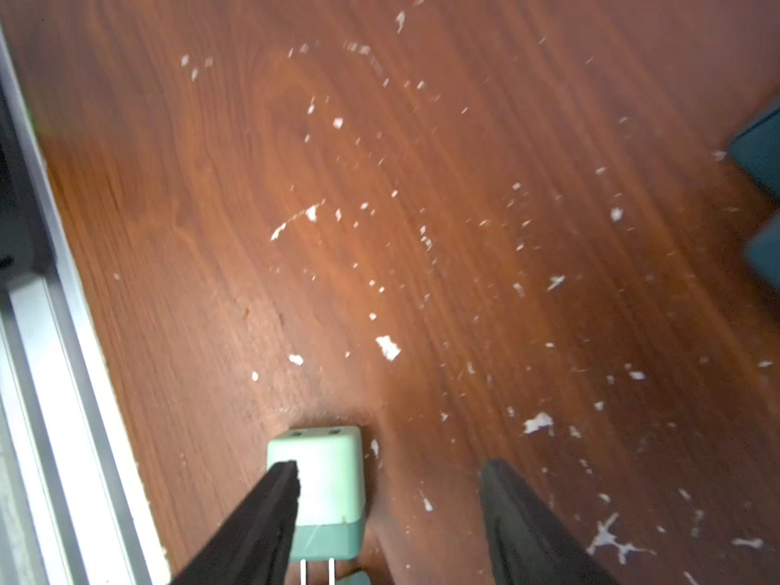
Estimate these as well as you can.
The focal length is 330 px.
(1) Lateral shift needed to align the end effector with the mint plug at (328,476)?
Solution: left by 2.4 centimeters
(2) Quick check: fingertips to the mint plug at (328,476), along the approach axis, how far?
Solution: 3.3 centimeters
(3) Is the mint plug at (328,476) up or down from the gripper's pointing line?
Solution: down
